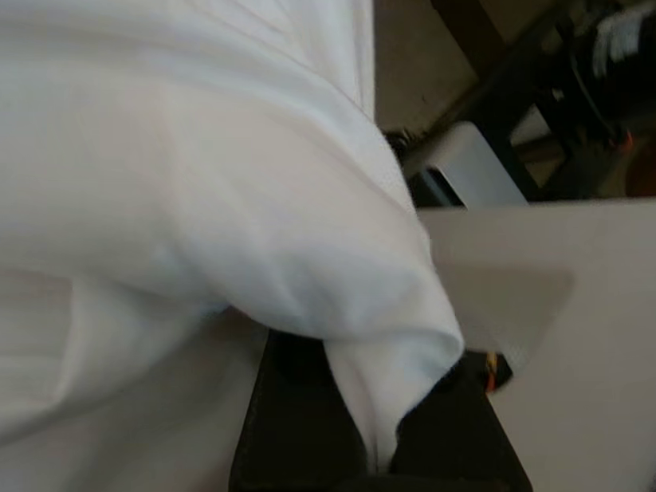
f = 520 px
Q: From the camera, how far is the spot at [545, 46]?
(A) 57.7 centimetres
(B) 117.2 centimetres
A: A
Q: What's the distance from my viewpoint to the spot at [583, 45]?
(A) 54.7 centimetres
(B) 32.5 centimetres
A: A
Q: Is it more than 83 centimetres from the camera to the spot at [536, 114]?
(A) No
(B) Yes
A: A
